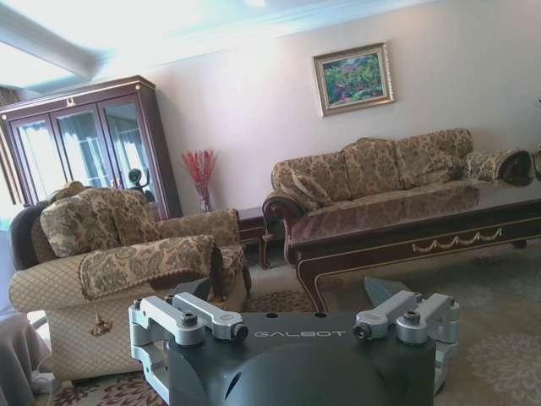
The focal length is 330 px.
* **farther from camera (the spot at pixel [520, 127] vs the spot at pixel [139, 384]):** the spot at pixel [520, 127]
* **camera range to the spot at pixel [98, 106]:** 333 centimeters
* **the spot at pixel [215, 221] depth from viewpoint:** 239 centimeters
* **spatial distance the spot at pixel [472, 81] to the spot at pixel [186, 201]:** 339 centimeters
